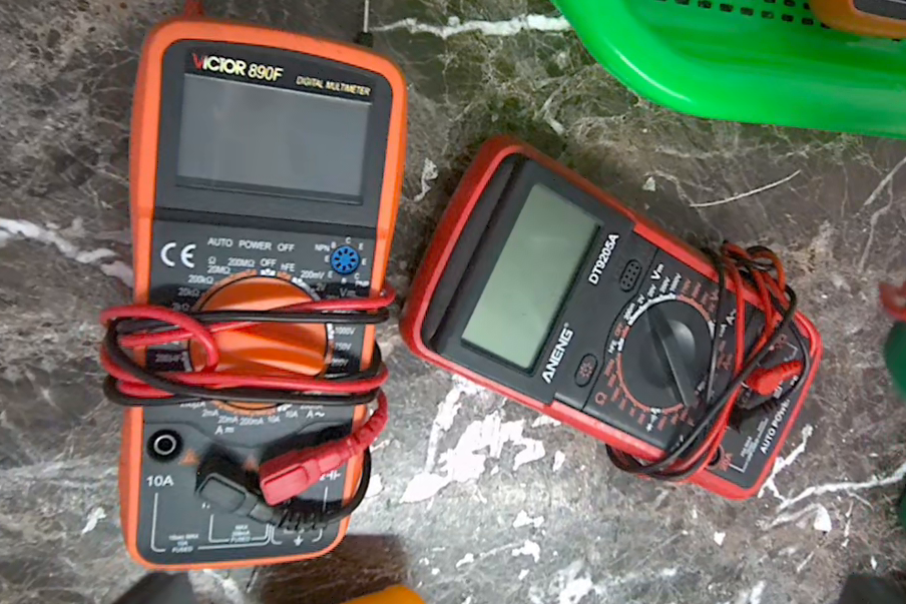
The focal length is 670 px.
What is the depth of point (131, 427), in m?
0.21
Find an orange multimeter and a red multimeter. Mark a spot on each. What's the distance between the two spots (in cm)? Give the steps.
Orange multimeter: pixel (270, 117), depth ≈ 20.8 cm
Red multimeter: pixel (564, 305), depth ≈ 26.4 cm
Gap across the image ≈ 11.2 cm
Depth gap = 26.4 - 20.8 = 5.6 cm
Straight-line distance = √(gap across the image² + depth gap²) = √(11.2² + 5.6²) = 12.5 cm
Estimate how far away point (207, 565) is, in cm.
22.7
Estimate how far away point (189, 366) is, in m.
0.21
